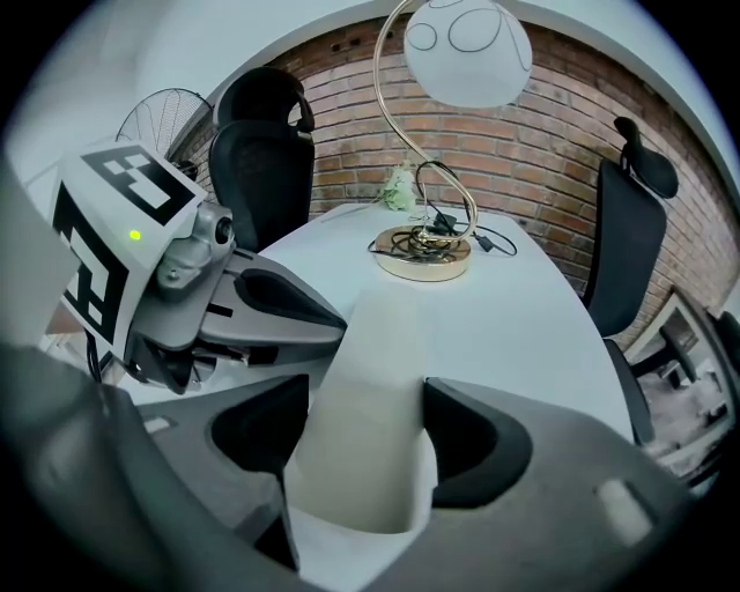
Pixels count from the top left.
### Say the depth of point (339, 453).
0.06 metres.

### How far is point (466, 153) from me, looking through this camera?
0.44 metres.

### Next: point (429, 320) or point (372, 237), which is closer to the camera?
Point (429, 320).

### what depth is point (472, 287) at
0.22 metres.

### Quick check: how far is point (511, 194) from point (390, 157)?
0.44 metres.

